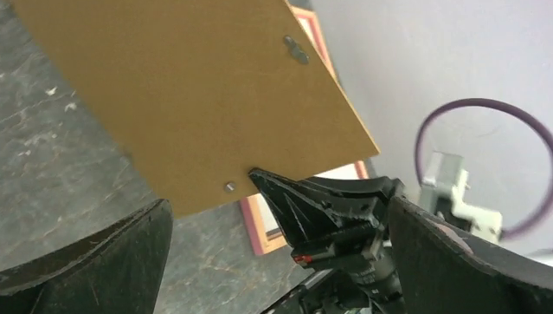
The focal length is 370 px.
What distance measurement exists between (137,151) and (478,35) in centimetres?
64.1

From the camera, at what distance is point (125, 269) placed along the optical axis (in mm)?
103

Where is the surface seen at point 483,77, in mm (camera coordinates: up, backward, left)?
(152, -705, -396)

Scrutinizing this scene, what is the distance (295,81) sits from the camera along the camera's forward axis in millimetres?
279

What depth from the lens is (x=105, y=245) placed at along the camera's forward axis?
0.313 ft

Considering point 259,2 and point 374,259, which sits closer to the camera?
point 259,2

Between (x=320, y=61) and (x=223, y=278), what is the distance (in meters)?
0.347

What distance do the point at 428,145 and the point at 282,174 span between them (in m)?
0.567

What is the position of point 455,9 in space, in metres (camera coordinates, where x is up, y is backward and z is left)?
(0.283, -0.710, -0.345)

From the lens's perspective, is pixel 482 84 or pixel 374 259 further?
pixel 482 84

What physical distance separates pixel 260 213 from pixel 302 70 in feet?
1.044

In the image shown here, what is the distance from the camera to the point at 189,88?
338 millimetres

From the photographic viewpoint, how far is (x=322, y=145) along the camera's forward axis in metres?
0.297

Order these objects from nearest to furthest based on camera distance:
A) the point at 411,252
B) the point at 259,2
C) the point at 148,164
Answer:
the point at 411,252
the point at 259,2
the point at 148,164

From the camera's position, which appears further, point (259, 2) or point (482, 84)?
point (482, 84)

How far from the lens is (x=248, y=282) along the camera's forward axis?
526 millimetres

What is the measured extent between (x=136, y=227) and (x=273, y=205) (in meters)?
0.240

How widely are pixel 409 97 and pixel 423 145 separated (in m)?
0.108

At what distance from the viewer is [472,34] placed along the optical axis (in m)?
0.701

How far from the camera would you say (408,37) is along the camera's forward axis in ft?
2.553

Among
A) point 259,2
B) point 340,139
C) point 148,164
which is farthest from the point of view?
point 148,164

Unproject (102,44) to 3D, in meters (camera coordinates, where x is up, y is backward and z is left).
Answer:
(0.109, -0.365, 0.169)

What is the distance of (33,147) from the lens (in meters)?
0.388
